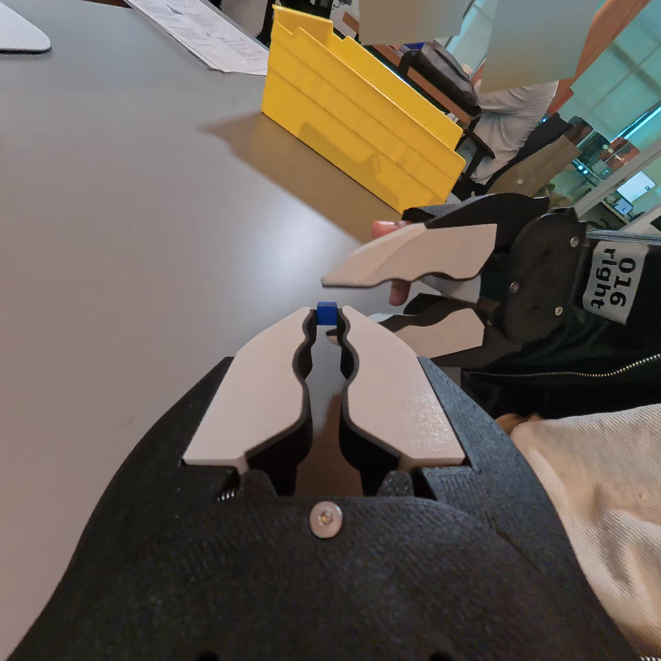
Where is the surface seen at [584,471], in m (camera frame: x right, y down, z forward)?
(0.219, 0.121, 0.239)

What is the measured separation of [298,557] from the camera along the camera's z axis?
0.04 meters

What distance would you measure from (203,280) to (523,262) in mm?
200

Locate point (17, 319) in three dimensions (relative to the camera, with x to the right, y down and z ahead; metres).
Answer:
(-0.153, -0.005, 0.135)

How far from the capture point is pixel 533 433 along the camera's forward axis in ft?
0.91

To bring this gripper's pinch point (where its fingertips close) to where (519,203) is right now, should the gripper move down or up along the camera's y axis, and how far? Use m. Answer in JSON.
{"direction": "up", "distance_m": 0.055}

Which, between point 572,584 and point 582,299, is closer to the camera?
point 572,584

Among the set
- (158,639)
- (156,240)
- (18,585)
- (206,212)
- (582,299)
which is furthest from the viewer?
(206,212)

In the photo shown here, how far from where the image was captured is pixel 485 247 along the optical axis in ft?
0.47

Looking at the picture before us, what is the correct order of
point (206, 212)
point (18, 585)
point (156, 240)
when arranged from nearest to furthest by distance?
point (18, 585)
point (156, 240)
point (206, 212)

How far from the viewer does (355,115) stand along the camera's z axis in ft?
1.15

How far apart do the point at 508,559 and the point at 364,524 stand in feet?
0.08

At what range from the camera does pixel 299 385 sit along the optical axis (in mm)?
83

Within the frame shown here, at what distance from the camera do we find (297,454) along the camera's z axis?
0.240 feet

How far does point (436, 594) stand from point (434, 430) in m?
0.03

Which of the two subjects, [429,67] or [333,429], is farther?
[429,67]

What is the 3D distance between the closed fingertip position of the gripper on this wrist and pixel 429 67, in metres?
1.73

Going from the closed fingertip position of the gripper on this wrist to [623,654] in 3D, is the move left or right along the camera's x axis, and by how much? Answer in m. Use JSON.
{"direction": "right", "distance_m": 0.043}

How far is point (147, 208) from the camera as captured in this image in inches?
8.18

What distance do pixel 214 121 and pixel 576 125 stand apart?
6.67 meters

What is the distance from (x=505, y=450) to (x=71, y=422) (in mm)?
168

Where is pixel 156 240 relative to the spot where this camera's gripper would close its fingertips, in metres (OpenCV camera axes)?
(-0.122, -0.055, 0.052)

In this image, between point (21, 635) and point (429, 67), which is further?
point (429, 67)

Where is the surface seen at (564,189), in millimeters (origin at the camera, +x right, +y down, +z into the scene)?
(3154, -1896, 3739)

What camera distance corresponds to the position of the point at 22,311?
5.42 inches

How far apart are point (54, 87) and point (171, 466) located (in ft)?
1.13

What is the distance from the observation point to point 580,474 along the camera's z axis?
23.9cm
